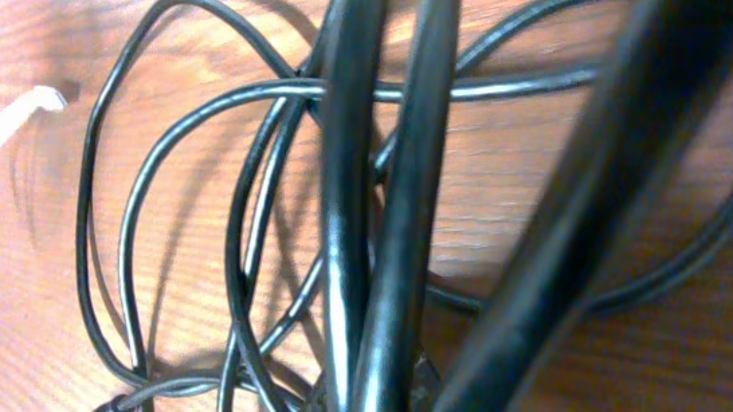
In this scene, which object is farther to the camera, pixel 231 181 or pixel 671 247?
pixel 231 181

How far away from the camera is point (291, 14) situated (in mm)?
145

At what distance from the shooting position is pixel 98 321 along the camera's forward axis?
18.9 centimetres

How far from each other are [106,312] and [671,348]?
0.659 feet

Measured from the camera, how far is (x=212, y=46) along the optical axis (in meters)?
0.168

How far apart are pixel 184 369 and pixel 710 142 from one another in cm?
16.3

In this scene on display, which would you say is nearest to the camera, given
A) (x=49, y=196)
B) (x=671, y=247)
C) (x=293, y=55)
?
(x=671, y=247)

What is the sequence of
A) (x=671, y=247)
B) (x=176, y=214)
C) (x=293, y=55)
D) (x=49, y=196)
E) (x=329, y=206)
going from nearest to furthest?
(x=329, y=206) → (x=671, y=247) → (x=293, y=55) → (x=176, y=214) → (x=49, y=196)

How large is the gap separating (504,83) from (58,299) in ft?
0.748

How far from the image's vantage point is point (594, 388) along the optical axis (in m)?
0.084

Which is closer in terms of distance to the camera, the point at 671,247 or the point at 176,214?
the point at 671,247

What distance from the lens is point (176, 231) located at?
0.544 feet

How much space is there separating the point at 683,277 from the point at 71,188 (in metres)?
0.251

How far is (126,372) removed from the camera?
0.163m

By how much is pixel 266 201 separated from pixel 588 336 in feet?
0.299

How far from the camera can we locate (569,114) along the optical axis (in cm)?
9.3

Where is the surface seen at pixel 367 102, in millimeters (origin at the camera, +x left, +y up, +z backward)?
(0, 15, -62)

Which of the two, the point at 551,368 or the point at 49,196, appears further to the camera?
the point at 49,196

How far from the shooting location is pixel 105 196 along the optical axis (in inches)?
7.84

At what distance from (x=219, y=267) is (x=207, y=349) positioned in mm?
28

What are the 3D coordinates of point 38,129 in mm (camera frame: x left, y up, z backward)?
(190, 44, -252)

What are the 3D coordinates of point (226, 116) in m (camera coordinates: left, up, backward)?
(0.051, 0.032, -0.158)

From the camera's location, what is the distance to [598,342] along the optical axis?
8.5cm
